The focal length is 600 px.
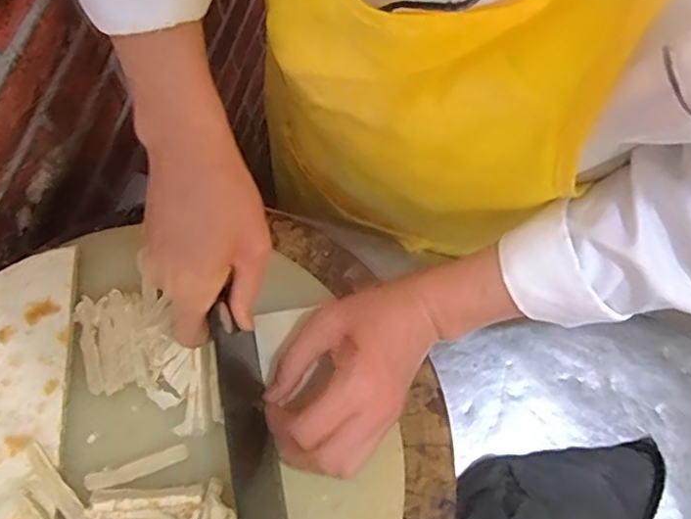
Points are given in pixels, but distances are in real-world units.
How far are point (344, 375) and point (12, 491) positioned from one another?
24.3 centimetres

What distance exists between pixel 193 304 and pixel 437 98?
0.606 feet

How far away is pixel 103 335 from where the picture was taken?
1.480 feet

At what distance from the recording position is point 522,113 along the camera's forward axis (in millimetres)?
288

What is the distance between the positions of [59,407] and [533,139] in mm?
363

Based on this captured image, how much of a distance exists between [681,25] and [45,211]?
1.842ft

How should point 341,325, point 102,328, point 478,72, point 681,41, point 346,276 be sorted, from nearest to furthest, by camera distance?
point 681,41, point 478,72, point 341,325, point 102,328, point 346,276

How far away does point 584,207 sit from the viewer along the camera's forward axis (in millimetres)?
384

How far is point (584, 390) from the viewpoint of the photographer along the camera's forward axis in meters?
0.54

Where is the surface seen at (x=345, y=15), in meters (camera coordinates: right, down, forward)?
(0.000, -0.108, 0.263)

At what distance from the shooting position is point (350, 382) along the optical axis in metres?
0.38

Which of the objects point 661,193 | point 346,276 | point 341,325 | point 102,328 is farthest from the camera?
point 346,276

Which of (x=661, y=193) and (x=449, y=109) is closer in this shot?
(x=449, y=109)

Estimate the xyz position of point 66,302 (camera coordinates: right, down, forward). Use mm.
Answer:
(-213, 32, 451)

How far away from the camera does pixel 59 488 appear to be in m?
0.41

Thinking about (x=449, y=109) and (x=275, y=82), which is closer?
(x=449, y=109)

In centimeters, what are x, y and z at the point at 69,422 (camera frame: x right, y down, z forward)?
(-20.2, 11.9, 43.6)

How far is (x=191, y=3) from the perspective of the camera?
0.33 metres

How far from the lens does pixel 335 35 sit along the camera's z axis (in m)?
0.28

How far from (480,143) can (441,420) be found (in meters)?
0.23

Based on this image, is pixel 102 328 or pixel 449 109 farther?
pixel 102 328

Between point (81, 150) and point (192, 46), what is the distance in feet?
1.10

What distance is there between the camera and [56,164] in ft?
1.92
